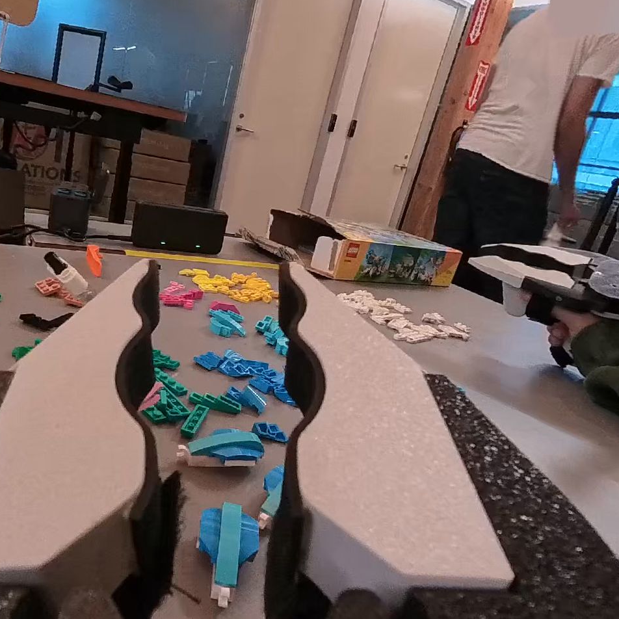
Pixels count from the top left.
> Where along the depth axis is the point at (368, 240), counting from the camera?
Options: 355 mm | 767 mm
767 mm
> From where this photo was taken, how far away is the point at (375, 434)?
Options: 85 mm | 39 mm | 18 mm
85 mm
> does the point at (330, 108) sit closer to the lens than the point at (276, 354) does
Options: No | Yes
No
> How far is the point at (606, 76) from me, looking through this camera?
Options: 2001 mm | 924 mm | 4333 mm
2001 mm
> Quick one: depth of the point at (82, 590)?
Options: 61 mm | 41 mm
61 mm
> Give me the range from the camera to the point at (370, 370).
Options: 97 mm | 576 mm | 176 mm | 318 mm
97 mm
